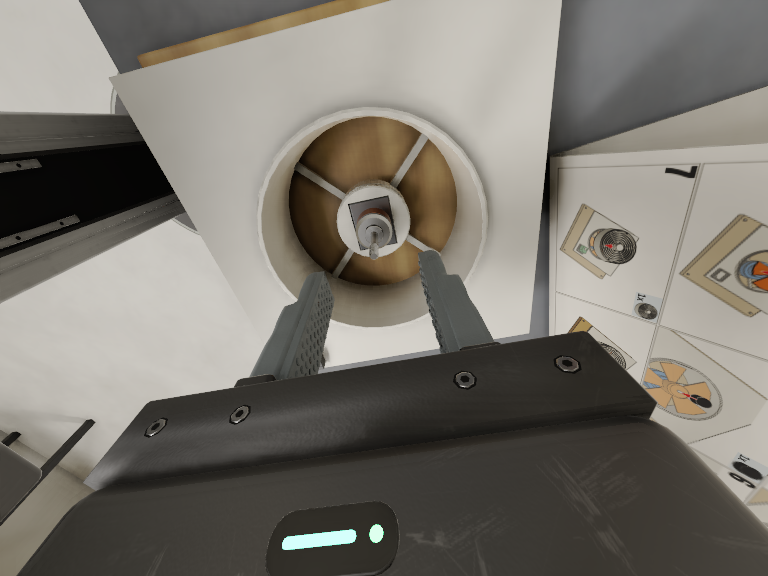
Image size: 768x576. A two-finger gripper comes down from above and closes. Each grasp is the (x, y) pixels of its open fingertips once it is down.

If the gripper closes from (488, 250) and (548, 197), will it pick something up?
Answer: No

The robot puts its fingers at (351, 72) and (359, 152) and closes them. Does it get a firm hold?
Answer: Yes

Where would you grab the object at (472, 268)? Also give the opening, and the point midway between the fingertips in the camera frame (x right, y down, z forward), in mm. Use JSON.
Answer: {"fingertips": [[355, 84], [361, 140]], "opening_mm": 27, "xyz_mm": [-14, -99, 156]}

